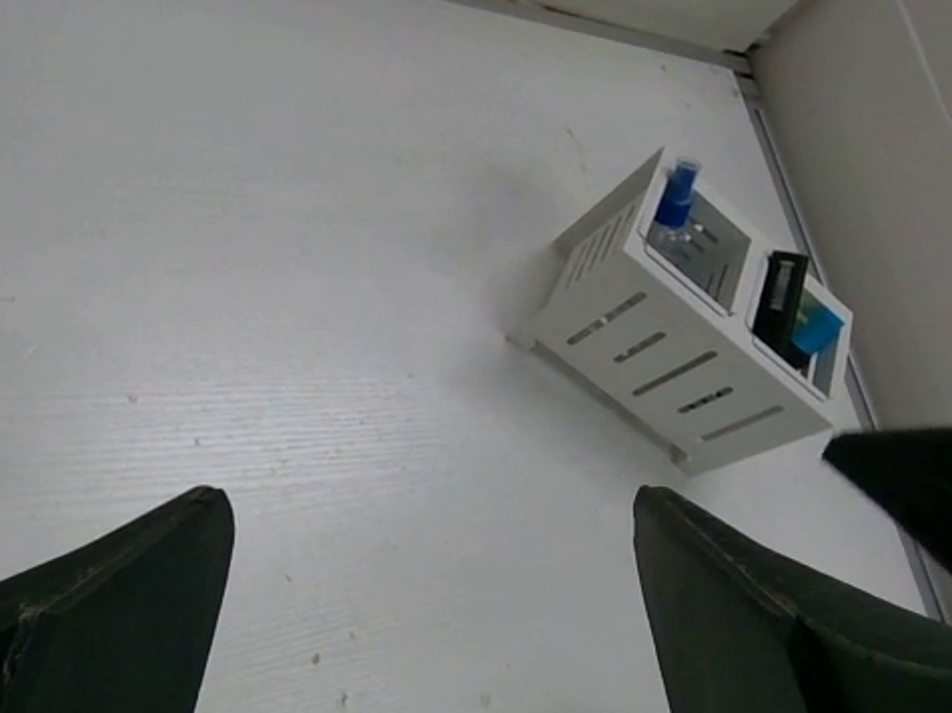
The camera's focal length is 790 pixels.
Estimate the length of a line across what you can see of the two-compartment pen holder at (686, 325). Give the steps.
Real span ≈ 22.7 cm
Edge pixels: (568, 230), (828, 425)
Span in the image = √((828 − 568)² + (425 − 230)²) = 325 px
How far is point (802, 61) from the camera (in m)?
0.833
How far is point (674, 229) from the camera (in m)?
0.512
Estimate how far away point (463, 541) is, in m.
0.497
